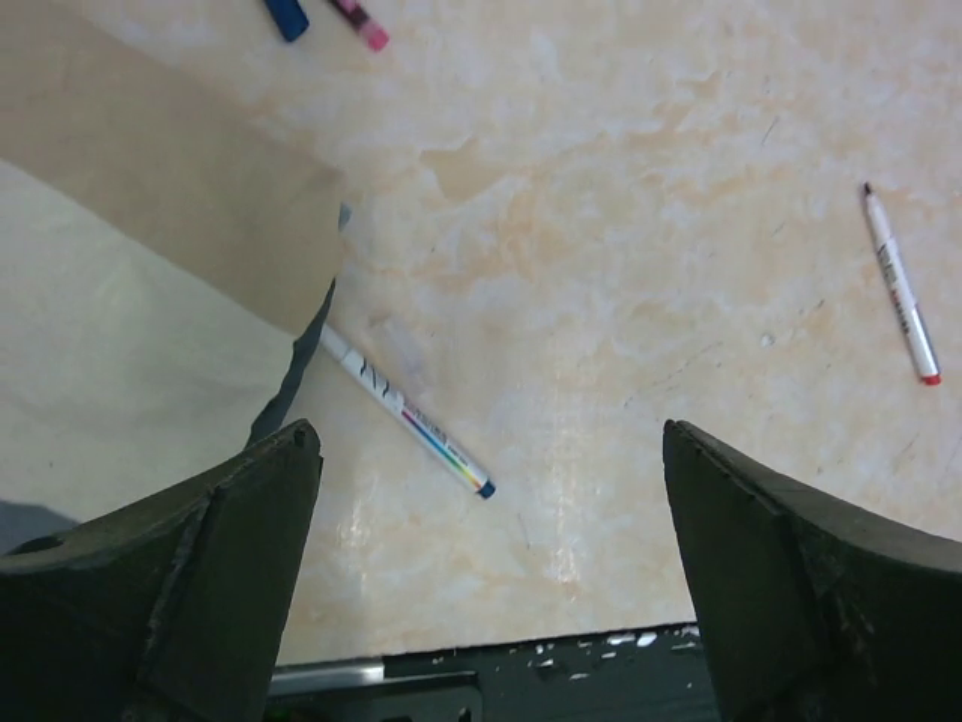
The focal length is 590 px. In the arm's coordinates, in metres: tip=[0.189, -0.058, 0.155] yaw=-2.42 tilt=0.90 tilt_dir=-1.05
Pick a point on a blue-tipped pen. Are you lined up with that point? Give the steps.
Blue-tipped pen: pixel (408, 415)
Going straight down, the gripper lands at: (422, 401)
Offset right in the picture ≈ -0.007 m
Offset up in the picture ≈ -0.007 m
Picture right, in the arm's axes = (cos(yaw), sin(yaw)) = (cos(-2.42), sin(-2.42)) = (-0.751, -0.661)
Picture up, in the arm's axes = (-sin(yaw), cos(yaw)) = (0.661, -0.751)
Move = offset right × picture right + offset up × picture up = -0.007 × (-0.751, -0.661) + (-0.007) × (0.661, -0.751) = (0.001, 0.010) m
Goal = tip + move = (0.189, -0.058) + (0.001, 0.010) = (0.190, -0.048) m
Distance to move = √(0.001² + 0.010²) = 0.010 m
Lined up (within 0.02 m)? 0.010 < 0.02, so yes
